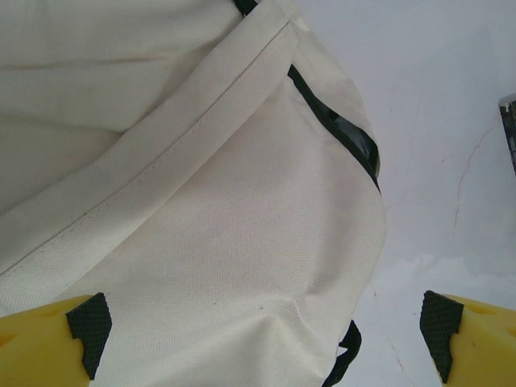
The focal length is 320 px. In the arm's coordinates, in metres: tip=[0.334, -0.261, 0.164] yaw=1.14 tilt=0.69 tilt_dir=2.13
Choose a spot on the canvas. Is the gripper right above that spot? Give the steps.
Canvas: pixel (202, 225)
Going straight down, the gripper lands at: (201, 270)
Gap right in the picture ≈ 0.001 m
Gap up in the picture ≈ 0.024 m
Picture right, in the arm's axes = (cos(yaw), sin(yaw)) = (cos(1.14), sin(1.14)) = (0.418, 0.909)
Picture up, in the arm's axes = (-sin(yaw), cos(yaw)) = (-0.909, 0.418)
Move = gap right × picture right + gap up × picture up = 0.001 × (0.418, 0.909) + 0.024 × (-0.909, 0.418) = (-0.021, 0.011) m
Goal = tip + move = (0.334, -0.261) + (-0.021, 0.011) = (0.313, -0.250) m
Length of the move = √((-0.021)² + 0.011²) = 0.024 m
Lined up (within 0.02 m)? 0.024 ≥ 0.02, so no
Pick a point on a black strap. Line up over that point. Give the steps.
Black strap: pixel (334, 130)
Going straight down, the gripper lands at: (201, 270)
Gap right in the picture ≈ 0.115 m
Gap up in the picture ≈ 0.097 m
Picture right, in the arm's axes = (cos(yaw), sin(yaw)) = (cos(1.14), sin(1.14)) = (0.418, 0.909)
Picture up, in the arm's axes = (-sin(yaw), cos(yaw)) = (-0.909, 0.418)
Move = gap right × picture right + gap up × picture up = 0.115 × (0.418, 0.909) + 0.097 × (-0.909, 0.418) = (-0.040, 0.145) m
Goal = tip + move = (0.334, -0.261) + (-0.040, 0.145) = (0.294, -0.116) m
Length of the move = √((-0.040)² + 0.145²) = 0.150 m
Lined up already (within 0.02 m)? 0.150 ≥ 0.02, so no
